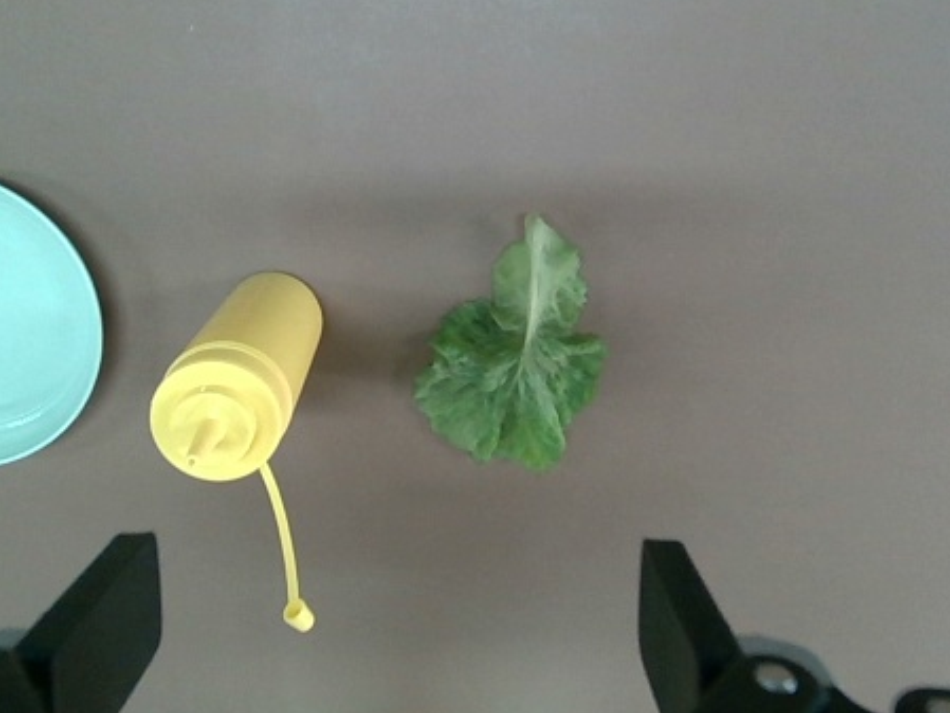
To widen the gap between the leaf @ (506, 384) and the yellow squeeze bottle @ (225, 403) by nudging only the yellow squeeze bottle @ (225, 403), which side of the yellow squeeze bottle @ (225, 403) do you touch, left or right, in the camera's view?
right
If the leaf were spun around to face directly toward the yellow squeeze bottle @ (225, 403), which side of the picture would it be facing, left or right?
left
